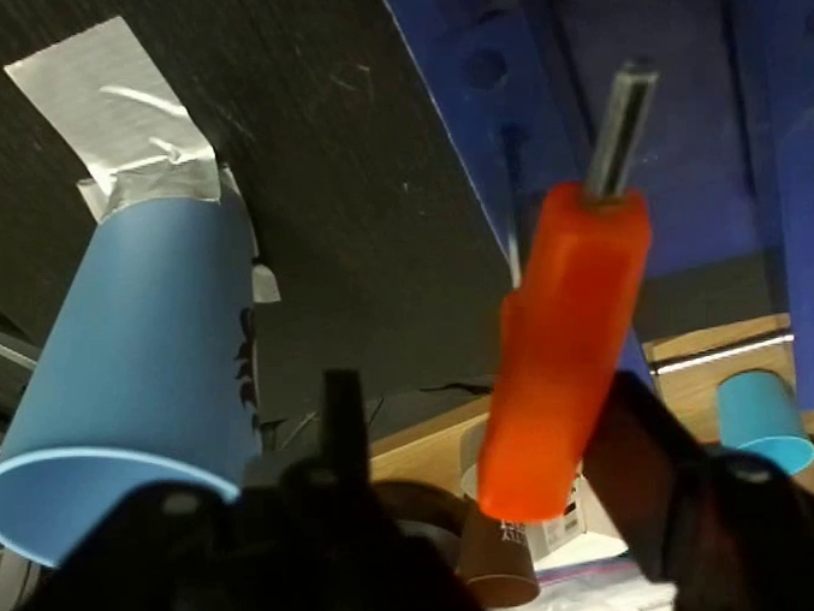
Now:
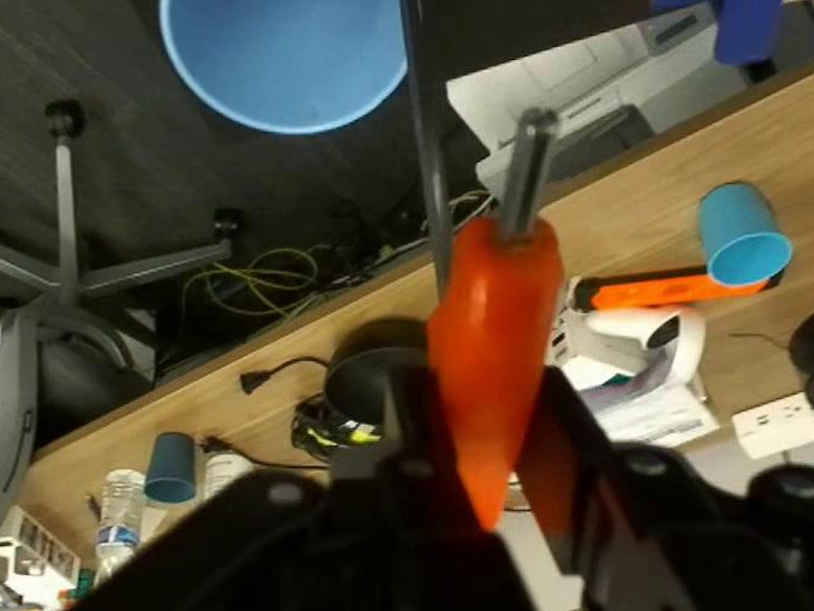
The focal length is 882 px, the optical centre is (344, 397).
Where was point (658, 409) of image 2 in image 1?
hidden
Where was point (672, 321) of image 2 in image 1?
hidden
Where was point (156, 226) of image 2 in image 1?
hidden
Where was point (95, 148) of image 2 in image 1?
hidden
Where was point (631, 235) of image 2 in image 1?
hidden
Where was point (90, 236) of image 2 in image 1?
hidden
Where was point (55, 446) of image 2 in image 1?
hidden
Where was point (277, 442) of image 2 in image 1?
hidden
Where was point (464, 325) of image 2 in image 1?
moved
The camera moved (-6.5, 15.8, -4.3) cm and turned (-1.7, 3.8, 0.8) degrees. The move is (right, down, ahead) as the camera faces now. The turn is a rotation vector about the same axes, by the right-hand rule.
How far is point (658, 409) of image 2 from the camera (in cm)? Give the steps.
In image 1: hidden, so can't triangulate
Depth ≈ 105.2 cm
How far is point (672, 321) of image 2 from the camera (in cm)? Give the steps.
In image 1: hidden, so can't triangulate
Depth ≈ 99.7 cm
